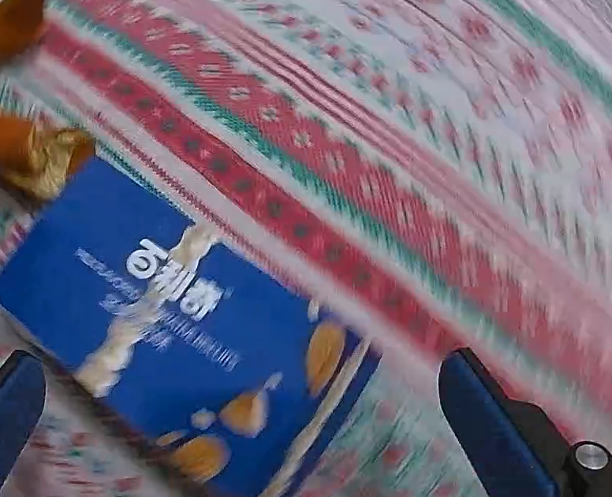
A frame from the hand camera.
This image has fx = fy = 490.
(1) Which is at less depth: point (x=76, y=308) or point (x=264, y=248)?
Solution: Point (x=76, y=308)
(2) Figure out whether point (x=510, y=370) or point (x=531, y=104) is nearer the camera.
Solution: Point (x=510, y=370)
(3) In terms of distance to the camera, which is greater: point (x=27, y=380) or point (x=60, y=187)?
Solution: Point (x=60, y=187)
